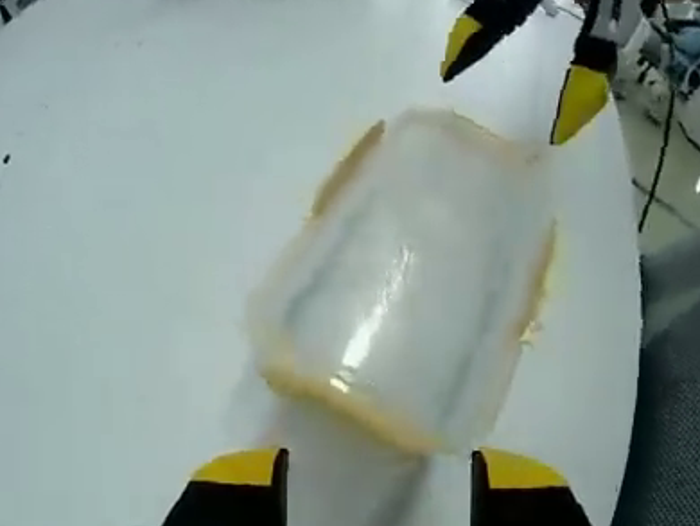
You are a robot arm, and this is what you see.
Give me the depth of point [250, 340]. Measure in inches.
8.1 inches.

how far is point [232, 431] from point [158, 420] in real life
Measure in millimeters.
43 millimeters.

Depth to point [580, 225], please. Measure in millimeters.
291 millimeters.

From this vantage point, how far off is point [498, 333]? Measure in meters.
0.228 meters.

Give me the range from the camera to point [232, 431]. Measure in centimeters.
18.0 centimeters.

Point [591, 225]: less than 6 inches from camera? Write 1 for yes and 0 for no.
0

